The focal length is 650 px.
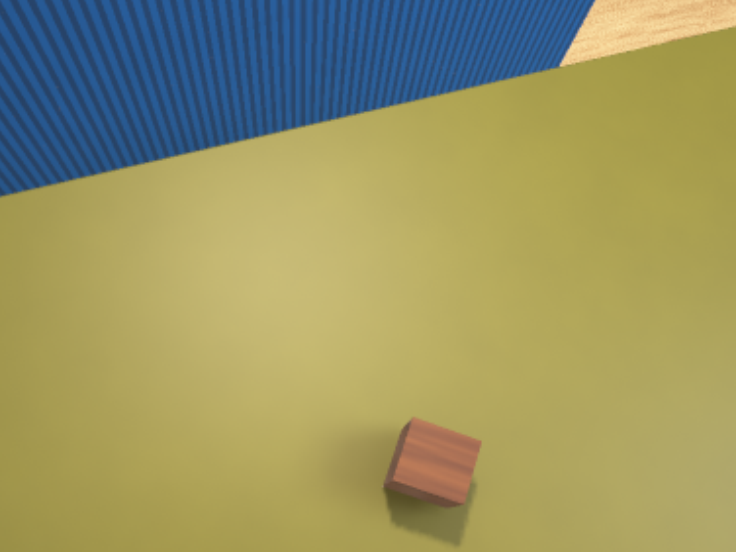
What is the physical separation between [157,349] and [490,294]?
0.177 m

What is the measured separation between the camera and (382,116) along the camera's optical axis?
1.313 feet

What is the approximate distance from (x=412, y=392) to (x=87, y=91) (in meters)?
0.582

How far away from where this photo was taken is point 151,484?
309 mm

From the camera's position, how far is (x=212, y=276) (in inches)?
13.82

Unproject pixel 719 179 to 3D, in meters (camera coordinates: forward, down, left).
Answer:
(0.410, -0.062, -0.226)

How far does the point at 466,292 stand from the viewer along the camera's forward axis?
362 mm

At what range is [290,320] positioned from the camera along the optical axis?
34.6cm

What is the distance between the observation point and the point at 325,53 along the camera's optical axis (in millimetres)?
825

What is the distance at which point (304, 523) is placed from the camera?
1.009 ft

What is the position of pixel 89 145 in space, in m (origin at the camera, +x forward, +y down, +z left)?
(0.830, -0.152, 0.330)

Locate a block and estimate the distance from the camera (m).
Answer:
(433, 464), 0.288 m

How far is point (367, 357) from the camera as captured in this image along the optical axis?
34.2 cm
